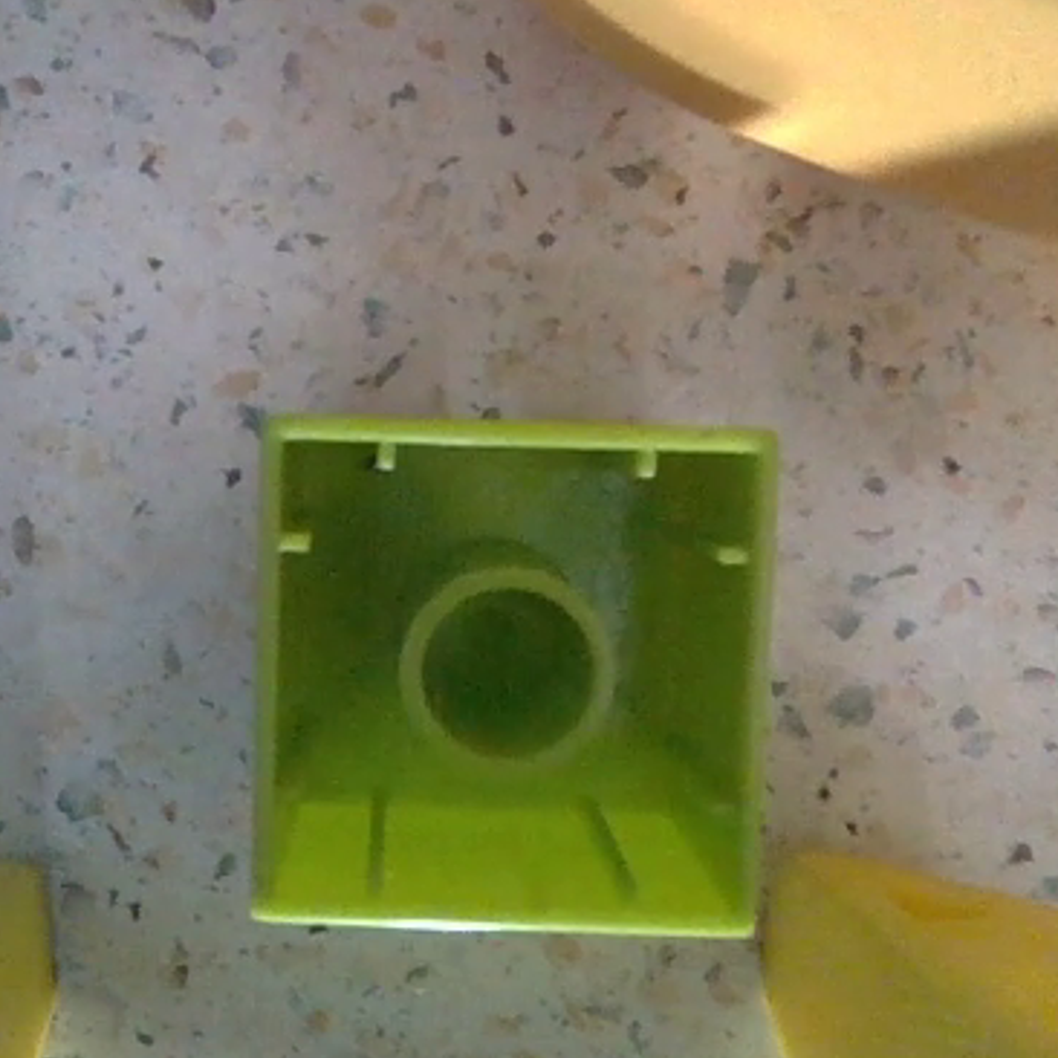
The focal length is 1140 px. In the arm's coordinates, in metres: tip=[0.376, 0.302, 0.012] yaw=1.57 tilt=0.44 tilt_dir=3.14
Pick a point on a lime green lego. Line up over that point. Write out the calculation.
Lime green lego: at (515, 614)
Going straight down, the gripper lands at: (405, 905)
Offset right in the picture ≈ 0.009 m
Offset up in the picture ≈ 0.025 m
Picture right, in the arm's axes = (cos(yaw), sin(yaw)) = (cos(1.57), sin(1.57)) = (0.001, 1.000)
Picture up, in the arm's axes = (-sin(yaw), cos(yaw)) = (-1.000, 0.001)
Move = offset right × picture right + offset up × picture up = 0.009 × (0.001, 1.000) + 0.025 × (-1.000, 0.001) = (-0.025, 0.009) m
New position = tip + move = (0.376, 0.302) + (-0.025, 0.009) = (0.351, 0.311) m
Length of the move = √((-0.025)² + 0.009²) = 0.027 m
Lined up before the move (within 0.02 m)? 0.027 ≥ 0.02, so no
